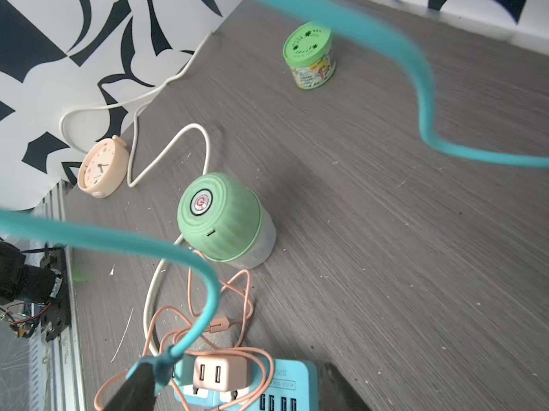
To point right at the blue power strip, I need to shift 37 mm to the right and 156 mm down.
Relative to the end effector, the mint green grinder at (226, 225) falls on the left.
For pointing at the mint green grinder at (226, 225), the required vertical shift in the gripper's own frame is down.
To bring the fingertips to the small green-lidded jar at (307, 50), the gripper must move 78 mm to the right, 126 mm up and 361 mm forward.
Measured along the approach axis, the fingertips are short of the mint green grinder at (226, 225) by 169 mm.
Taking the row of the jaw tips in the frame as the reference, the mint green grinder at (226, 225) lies above it.
